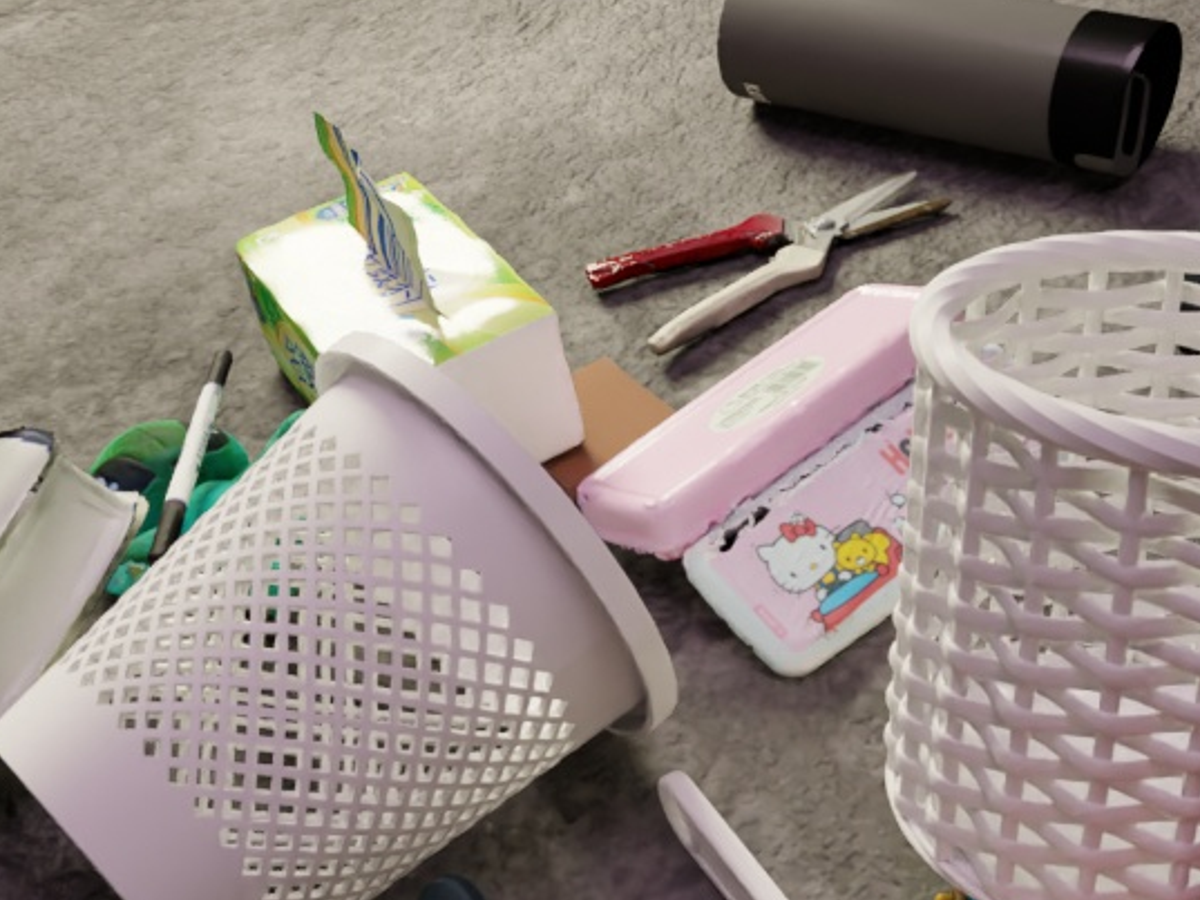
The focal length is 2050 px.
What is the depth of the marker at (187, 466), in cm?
92.4
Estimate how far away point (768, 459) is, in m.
0.881
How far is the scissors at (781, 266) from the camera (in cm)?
107.4
